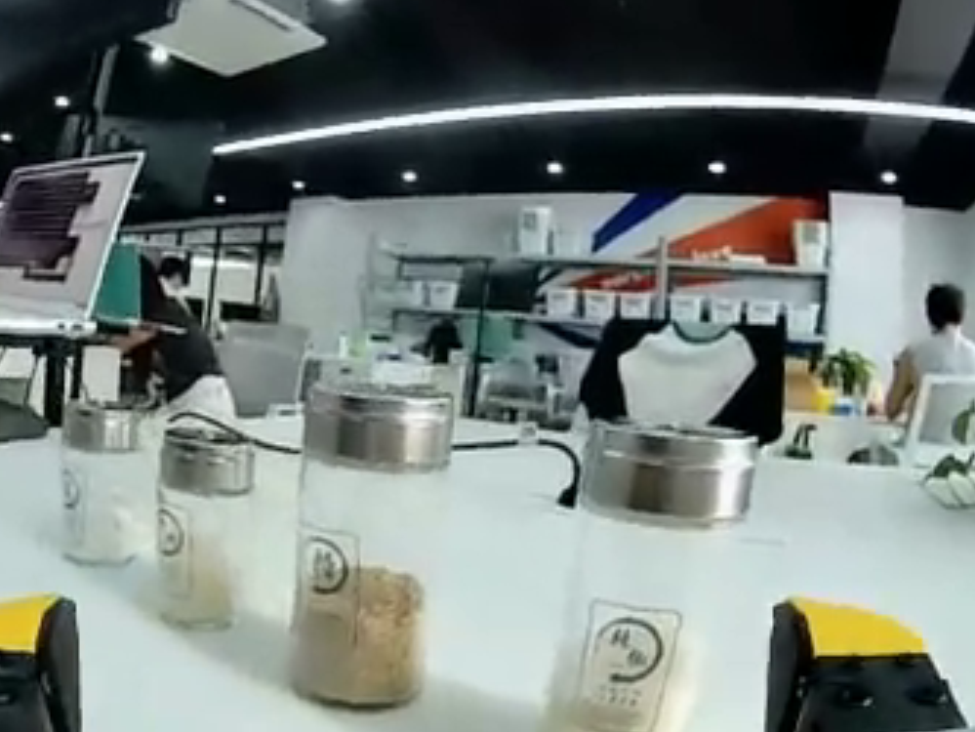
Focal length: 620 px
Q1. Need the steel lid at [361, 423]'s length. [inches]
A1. roughly 2.0 in

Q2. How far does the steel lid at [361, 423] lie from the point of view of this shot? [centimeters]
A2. roughly 20.1 cm

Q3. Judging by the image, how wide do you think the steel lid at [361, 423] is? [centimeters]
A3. roughly 2.8 cm

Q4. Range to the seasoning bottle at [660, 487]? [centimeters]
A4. roughly 15.2 cm

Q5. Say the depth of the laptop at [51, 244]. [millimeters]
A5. roughly 762 mm

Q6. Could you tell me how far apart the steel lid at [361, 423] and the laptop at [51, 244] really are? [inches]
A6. roughly 30.4 in

